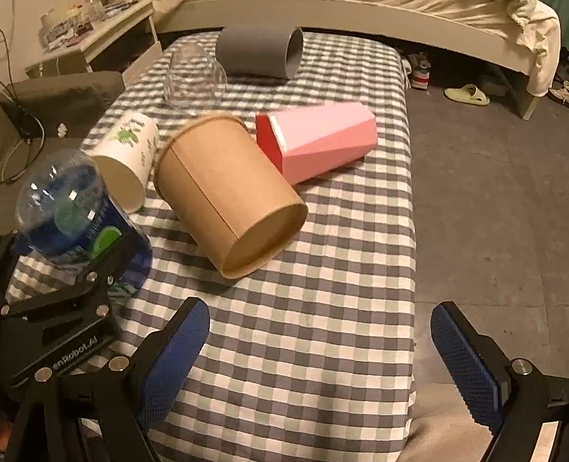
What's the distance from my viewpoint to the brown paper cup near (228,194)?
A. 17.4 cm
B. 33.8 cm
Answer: A
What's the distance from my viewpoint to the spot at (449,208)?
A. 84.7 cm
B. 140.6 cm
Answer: A
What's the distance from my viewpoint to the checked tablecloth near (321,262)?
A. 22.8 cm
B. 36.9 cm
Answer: A
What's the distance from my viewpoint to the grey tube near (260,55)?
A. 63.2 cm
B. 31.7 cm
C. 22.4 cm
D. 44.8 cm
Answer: B
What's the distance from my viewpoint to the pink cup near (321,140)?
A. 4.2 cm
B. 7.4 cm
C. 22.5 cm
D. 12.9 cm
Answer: C
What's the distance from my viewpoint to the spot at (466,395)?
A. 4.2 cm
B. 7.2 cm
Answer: B
